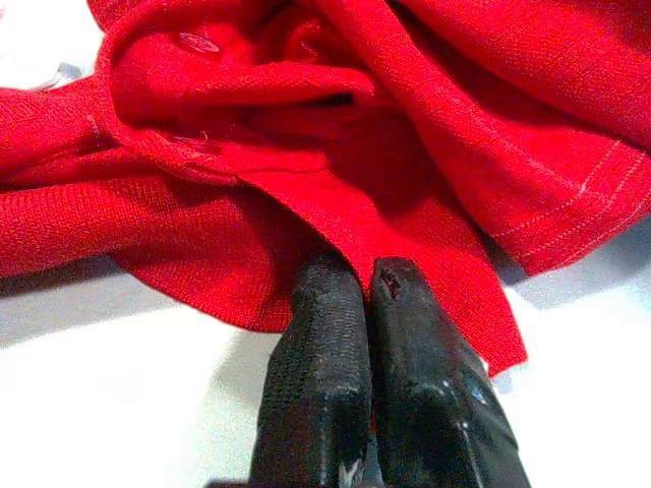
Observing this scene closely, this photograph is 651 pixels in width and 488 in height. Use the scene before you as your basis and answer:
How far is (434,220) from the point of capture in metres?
0.109

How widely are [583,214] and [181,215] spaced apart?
9.0 cm

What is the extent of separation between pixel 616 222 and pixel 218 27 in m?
0.104

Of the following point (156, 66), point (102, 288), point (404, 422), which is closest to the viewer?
point (404, 422)

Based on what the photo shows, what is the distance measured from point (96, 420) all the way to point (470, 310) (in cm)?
8.8

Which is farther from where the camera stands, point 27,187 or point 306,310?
point 27,187

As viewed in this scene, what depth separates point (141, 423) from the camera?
0.296 ft

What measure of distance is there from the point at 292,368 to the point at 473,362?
2.8 centimetres

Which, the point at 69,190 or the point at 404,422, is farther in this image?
the point at 69,190

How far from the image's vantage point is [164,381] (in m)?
0.095

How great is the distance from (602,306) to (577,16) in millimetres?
72

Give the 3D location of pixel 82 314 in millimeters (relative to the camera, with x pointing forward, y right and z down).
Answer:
(101, -60, 17)

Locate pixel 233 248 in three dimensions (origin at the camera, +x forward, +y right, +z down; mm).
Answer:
(101, -23, 1)

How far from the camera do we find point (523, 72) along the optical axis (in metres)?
0.092

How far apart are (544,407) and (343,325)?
0.060m

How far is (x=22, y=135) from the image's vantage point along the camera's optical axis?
0.093 metres

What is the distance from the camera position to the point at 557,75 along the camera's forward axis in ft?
0.296

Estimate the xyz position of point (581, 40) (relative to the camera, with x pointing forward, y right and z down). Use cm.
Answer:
(9.0, 5.5, -4.4)

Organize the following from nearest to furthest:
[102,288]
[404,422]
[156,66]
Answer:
[404,422] → [156,66] → [102,288]

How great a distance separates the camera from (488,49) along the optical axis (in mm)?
90

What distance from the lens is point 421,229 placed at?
109 millimetres

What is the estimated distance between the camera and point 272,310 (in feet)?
0.333

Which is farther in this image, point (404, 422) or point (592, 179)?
point (592, 179)
